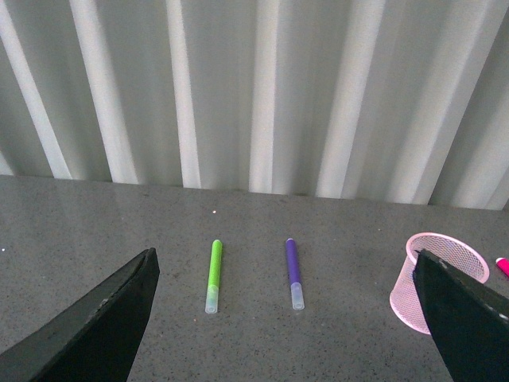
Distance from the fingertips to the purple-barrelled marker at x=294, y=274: 384 millimetres.
